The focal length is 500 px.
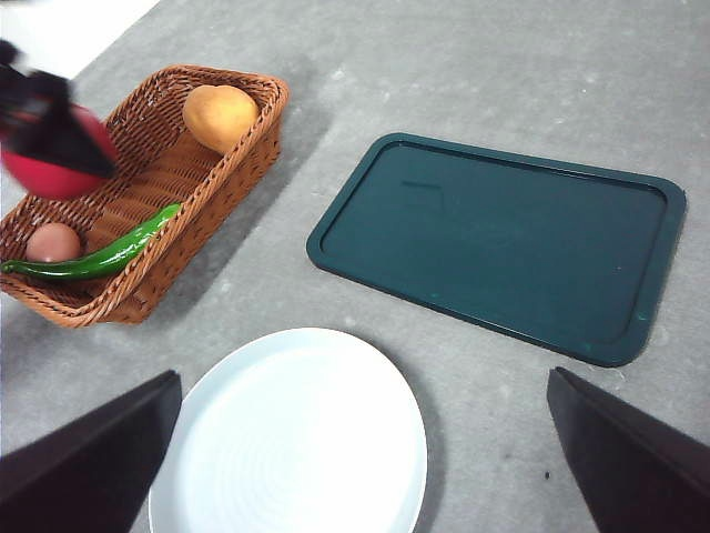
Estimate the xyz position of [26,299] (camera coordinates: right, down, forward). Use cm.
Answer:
(-27.5, 2.8, 40.9)

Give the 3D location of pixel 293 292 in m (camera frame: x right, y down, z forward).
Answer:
(-0.059, 0.023, 0.417)

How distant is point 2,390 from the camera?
437mm

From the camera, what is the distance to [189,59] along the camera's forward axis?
0.69m

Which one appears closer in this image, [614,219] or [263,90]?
[614,219]

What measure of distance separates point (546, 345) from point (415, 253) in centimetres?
12.3

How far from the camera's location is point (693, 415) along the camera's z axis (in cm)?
29.2

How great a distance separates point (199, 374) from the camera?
15.54 inches

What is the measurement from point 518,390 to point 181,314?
0.28m

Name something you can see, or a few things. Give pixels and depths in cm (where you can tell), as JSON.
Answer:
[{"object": "tomato", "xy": [50, 167]}, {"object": "pepper", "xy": [101, 259], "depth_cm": 44.0}, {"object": "basket", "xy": [239, 150], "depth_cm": 44.0}]

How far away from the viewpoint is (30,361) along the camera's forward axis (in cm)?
44.8

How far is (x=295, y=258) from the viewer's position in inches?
17.25

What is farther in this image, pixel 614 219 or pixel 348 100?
pixel 348 100

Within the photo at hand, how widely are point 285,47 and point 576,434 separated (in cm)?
63.9

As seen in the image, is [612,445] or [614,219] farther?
[614,219]

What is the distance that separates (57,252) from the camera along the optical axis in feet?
1.51

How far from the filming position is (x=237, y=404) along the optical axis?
36.3 centimetres

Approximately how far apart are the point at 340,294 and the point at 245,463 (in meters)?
0.14
